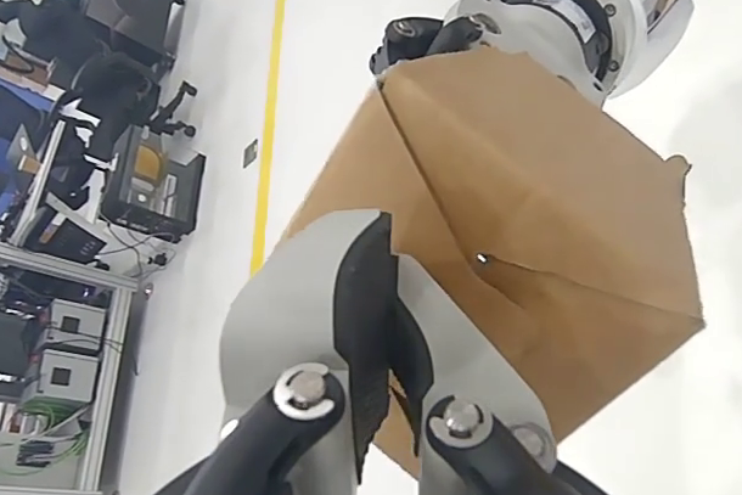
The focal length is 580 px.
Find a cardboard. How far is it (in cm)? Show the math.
Pixel: (528, 203)
Endpoints: (361, 103), (681, 345)
Apparent size = √((681 - 361)² + (345 - 103)²) = 401 px
True size ≈ 10.6 cm
Depth = focal length · true size / apparent size = 580 · 10.6 / 401 = 15.3 cm
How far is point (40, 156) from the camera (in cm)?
288.5
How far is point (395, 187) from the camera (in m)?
0.16
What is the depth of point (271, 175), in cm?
253.2
